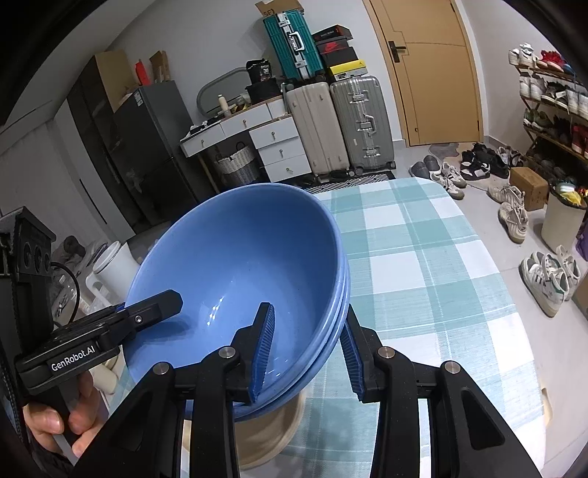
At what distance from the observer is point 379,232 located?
425mm

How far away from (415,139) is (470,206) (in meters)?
1.444

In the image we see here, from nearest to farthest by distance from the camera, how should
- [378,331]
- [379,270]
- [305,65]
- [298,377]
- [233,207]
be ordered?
[298,377] < [233,207] < [378,331] < [379,270] < [305,65]

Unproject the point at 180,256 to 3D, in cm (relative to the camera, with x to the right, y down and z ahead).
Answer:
(-12.1, 0.4, 19.4)

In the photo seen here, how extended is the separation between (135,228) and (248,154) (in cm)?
210.7

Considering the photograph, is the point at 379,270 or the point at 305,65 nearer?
the point at 379,270

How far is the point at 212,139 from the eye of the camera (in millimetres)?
1648

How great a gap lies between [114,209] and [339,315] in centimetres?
358.4

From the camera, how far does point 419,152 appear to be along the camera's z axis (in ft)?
6.173

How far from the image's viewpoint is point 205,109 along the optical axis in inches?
72.81

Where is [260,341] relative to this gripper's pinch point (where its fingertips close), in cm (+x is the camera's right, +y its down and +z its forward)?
(-2.0, 0.1, -4.2)

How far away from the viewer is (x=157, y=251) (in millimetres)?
178

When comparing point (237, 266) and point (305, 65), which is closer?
point (237, 266)

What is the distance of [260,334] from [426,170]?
1732 millimetres

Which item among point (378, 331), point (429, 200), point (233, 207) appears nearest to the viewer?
point (233, 207)

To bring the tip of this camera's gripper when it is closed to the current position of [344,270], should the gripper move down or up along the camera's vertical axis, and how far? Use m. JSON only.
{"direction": "up", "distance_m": 0.028}

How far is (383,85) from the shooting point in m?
1.747

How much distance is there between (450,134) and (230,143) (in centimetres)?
250.6

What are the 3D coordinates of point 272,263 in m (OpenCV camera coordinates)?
(-0.029, 0.009, 0.201)

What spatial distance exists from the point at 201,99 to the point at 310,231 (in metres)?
2.515

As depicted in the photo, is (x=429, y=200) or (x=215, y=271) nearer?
(x=215, y=271)

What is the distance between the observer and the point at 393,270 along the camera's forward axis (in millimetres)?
347

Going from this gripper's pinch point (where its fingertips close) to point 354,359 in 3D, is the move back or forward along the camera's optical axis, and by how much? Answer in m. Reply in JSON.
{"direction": "back", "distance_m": 0.048}

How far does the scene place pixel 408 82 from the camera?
169.1 centimetres

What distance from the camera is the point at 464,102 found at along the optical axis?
66.97 inches

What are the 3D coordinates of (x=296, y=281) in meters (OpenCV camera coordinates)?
(-0.007, 0.023, 0.181)

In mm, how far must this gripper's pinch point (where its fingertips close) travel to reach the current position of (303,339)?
27
